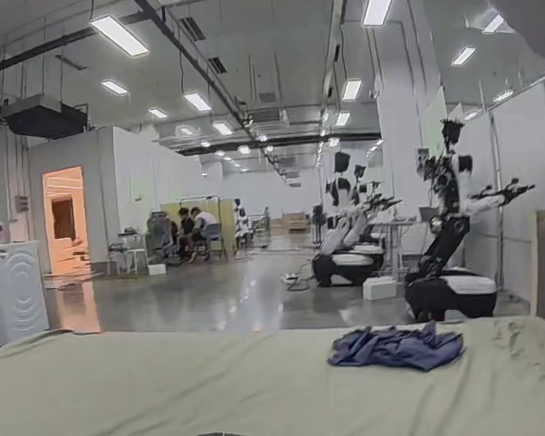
which of the surface at (478, 309) and the surface at (342, 20) does the camera see from farther away The surface at (342, 20)
How far away does the surface at (53, 273) sit from the point where this was shot in meters? 7.02m
What's the length of the vector from the surface at (100, 78) to the surface at (53, 273) in meters? 4.55m
distance from camera to the surface at (409, 389) in meters? 0.72m
What's the range from the camera to the surface at (292, 364) in meters? 0.91m
